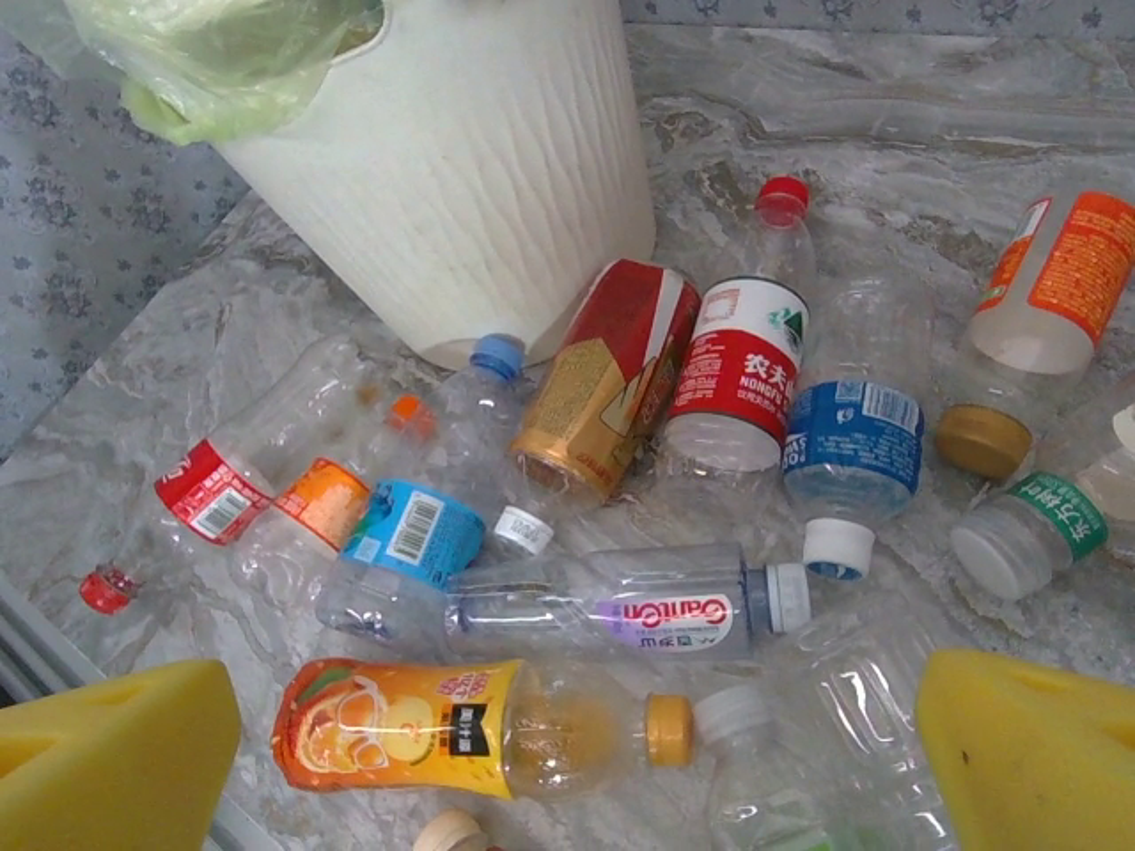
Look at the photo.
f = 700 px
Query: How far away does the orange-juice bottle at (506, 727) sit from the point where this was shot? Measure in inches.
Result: 12.0 inches
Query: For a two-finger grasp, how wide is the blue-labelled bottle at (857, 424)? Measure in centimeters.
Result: 6.2 centimeters
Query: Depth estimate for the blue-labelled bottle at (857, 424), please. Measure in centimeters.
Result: 32.5 centimeters
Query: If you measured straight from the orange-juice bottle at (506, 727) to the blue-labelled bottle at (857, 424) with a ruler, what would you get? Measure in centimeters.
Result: 21.3 centimeters
